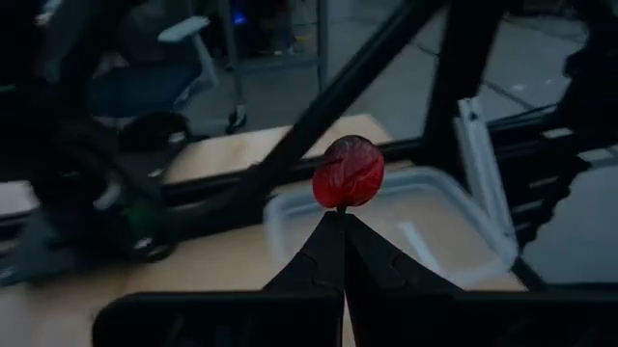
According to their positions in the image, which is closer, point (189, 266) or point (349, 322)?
point (349, 322)

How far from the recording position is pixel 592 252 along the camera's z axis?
1203 mm

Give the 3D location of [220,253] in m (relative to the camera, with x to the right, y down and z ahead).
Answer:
(-0.086, 0.074, 0.298)

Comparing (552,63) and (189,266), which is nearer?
(189,266)

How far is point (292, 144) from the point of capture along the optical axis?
0.938 feet

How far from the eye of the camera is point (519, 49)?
3.02m

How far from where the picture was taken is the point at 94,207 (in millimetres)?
266

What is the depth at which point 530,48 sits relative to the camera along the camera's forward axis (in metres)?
3.03

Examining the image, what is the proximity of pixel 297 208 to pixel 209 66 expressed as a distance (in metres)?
1.66

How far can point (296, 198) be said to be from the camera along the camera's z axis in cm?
28.3

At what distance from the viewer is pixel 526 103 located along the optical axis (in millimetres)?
2145

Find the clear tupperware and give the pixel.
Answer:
[424,226]

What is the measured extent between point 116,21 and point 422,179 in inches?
12.03

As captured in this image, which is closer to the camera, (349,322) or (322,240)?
(322,240)

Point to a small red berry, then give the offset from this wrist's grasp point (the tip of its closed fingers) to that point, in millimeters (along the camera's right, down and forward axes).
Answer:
(349, 173), offset (3, -20, -5)

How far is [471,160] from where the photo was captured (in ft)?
0.99

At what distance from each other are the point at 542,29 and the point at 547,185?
160.14 inches

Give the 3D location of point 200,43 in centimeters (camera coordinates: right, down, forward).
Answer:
(-58.3, -69.9, 163.8)

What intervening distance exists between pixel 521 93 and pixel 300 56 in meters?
1.65
